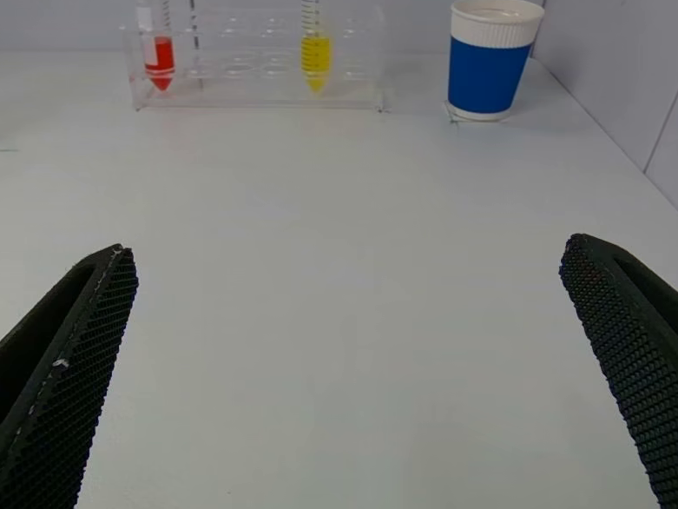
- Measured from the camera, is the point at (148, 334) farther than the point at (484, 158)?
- no
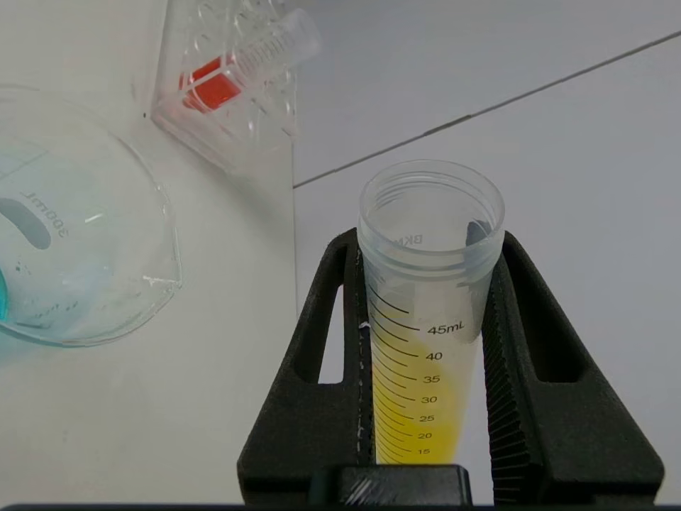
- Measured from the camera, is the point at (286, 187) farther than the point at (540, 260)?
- yes
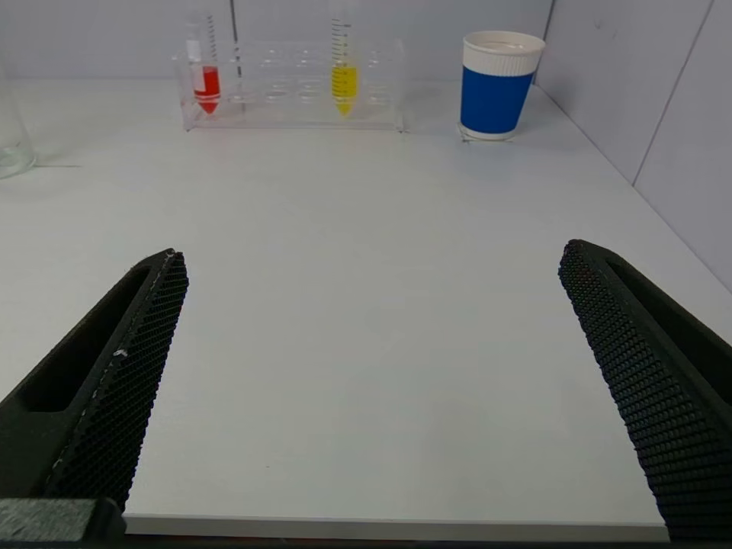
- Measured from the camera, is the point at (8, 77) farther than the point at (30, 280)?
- yes
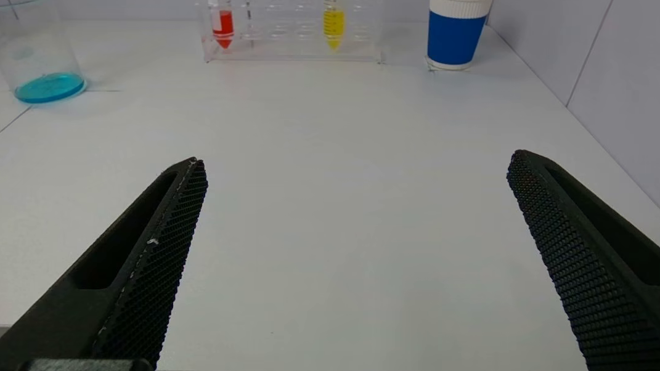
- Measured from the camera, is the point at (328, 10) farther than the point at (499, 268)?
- yes
